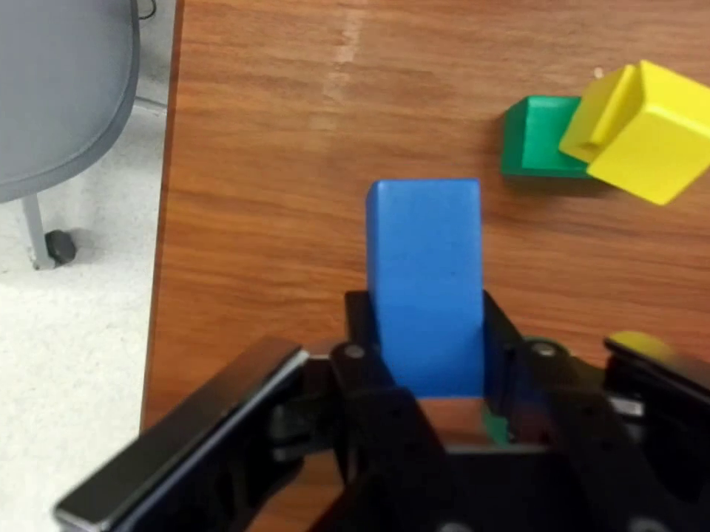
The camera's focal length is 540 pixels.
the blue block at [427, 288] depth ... 155 mm
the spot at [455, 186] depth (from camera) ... 157 mm
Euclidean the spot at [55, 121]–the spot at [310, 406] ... 552 mm
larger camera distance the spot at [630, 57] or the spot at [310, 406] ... the spot at [630, 57]
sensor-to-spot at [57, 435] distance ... 1120 mm
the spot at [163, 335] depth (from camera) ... 265 mm
